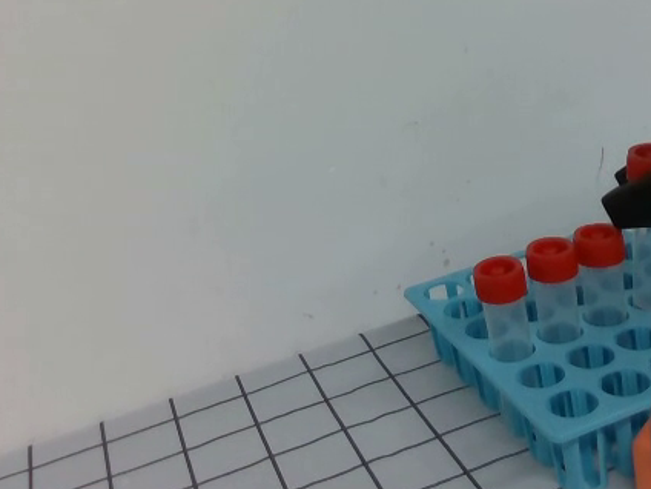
The estimated depth of the red cap near (501, 277) from the camera is 499 mm.
The estimated width of the red cap near (501, 277) is 28 mm.
